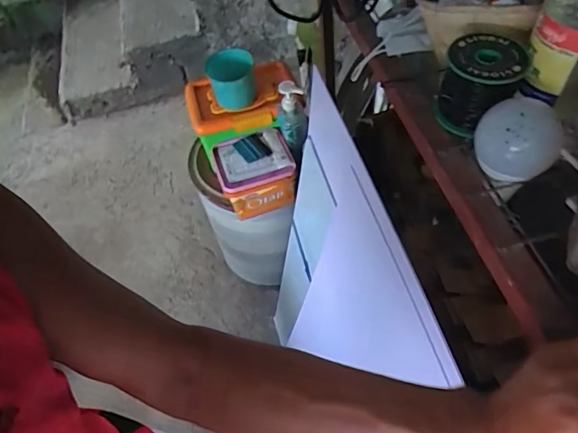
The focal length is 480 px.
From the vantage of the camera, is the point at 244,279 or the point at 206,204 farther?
the point at 244,279

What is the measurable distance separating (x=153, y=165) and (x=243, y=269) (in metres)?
0.739

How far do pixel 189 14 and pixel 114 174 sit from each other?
74.2 cm

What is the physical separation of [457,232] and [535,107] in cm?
39.3

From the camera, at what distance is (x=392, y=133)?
0.907 metres

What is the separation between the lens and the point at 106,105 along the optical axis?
88.23 inches

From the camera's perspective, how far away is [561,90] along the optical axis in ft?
1.379

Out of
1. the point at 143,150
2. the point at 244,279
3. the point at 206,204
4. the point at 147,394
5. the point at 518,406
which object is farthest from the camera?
the point at 143,150

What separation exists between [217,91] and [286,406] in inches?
38.44

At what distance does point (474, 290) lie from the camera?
2.314 feet

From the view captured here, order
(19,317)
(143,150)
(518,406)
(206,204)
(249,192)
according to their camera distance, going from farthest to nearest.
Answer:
(143,150), (206,204), (249,192), (518,406), (19,317)

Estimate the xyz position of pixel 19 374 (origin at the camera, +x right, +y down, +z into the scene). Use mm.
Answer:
(-145, 86, 260)

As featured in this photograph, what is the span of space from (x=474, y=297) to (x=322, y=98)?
44.5cm

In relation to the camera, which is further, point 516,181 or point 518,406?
point 516,181

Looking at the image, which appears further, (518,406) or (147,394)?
(147,394)

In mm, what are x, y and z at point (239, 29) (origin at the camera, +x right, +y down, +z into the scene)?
(-207, -786, 2021)

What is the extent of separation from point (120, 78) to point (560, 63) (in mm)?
2148

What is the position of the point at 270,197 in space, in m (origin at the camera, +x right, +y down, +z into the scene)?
(-0.045, -0.047, 1.193)

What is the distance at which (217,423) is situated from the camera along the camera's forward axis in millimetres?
394

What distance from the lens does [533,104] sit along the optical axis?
0.397 meters

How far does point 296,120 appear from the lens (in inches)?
44.99

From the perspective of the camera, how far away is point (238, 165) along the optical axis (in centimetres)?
118.3

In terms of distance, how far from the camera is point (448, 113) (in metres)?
0.456
